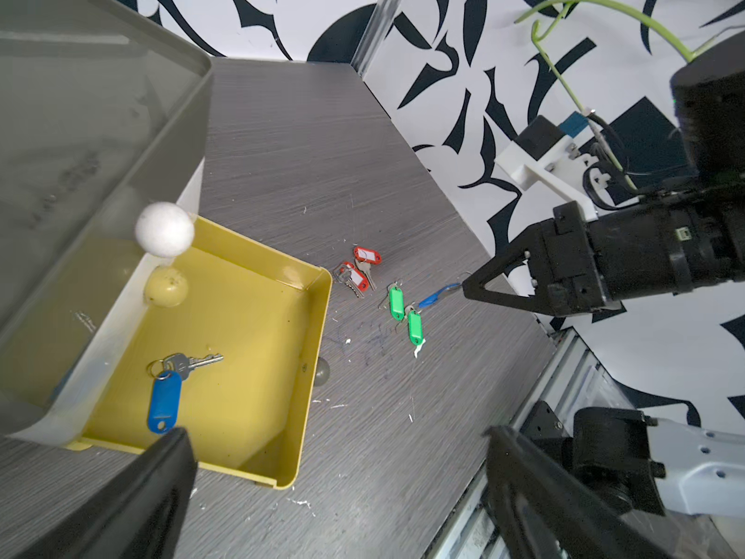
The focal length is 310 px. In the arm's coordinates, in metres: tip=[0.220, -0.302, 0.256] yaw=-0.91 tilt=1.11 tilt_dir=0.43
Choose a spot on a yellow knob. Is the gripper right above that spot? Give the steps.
Yellow knob: at (165, 285)
Where the gripper would land: (231, 474)
Error right in the picture: about -0.074 m
Error up in the picture: about 0.102 m
Picture right, in the arm's axes = (cos(yaw), sin(yaw)) = (cos(-0.91), sin(-0.91)) = (0.614, -0.790)
Picture up, in the arm's axes = (-sin(yaw), cos(yaw)) = (0.790, 0.614)
Move = error right * picture right + error up * picture up = -0.074 * (0.614, -0.790) + 0.102 * (0.790, 0.614) = (0.035, 0.121) m
Goal = tip + move = (0.220, -0.302) + (0.035, 0.121) = (0.255, -0.181) m
Distance to move = sqrt(0.035^2 + 0.121^2) = 0.126 m
Lined up (within 0.02 m)? 0.126 >= 0.02, so no
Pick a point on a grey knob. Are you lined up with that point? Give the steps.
Grey knob: at (321, 371)
Where the gripper would land: (231, 474)
Error right in the picture: about 0.081 m
Error up in the picture: about 0.089 m
Picture right, in the arm's axes = (cos(yaw), sin(yaw)) = (cos(-0.91), sin(-0.91)) = (0.614, -0.790)
Picture up, in the arm's axes = (-sin(yaw), cos(yaw)) = (0.790, 0.614)
Move = error right * picture right + error up * picture up = 0.081 * (0.614, -0.790) + 0.089 * (0.790, 0.614) = (0.120, -0.009) m
Goal = tip + move = (0.220, -0.302) + (0.120, -0.009) = (0.340, -0.311) m
Distance to move = sqrt(0.120^2 + (-0.009)^2) = 0.120 m
Lined up (within 0.02 m)? 0.120 >= 0.02, so no
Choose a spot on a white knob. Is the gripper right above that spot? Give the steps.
White knob: at (164, 236)
Where the gripper would land: (231, 474)
Error right in the picture: about -0.074 m
Error up in the picture: about 0.093 m
Picture right, in the arm's axes = (cos(yaw), sin(yaw)) = (cos(-0.91), sin(-0.91)) = (0.614, -0.790)
Picture up, in the arm's axes = (-sin(yaw), cos(yaw)) = (0.790, 0.614)
Move = error right * picture right + error up * picture up = -0.074 * (0.614, -0.790) + 0.093 * (0.790, 0.614) = (0.028, 0.116) m
Goal = tip + move = (0.220, -0.302) + (0.028, 0.116) = (0.248, -0.186) m
Distance to move = sqrt(0.028^2 + 0.116^2) = 0.119 m
Lined up (within 0.02 m)? 0.119 >= 0.02, so no
